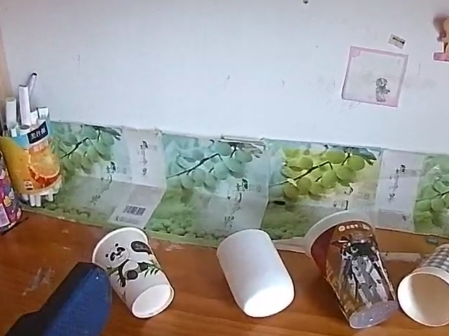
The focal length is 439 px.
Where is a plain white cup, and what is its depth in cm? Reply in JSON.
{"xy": [254, 282], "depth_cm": 43.5}
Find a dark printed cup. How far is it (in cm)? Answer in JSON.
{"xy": [357, 284], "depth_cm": 42.7}
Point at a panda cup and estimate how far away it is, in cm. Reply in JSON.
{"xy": [133, 271], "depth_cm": 42.6}
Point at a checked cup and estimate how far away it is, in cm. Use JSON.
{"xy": [435, 284], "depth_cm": 43.9}
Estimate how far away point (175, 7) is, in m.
0.52
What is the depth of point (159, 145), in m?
0.61
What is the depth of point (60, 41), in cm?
55.3
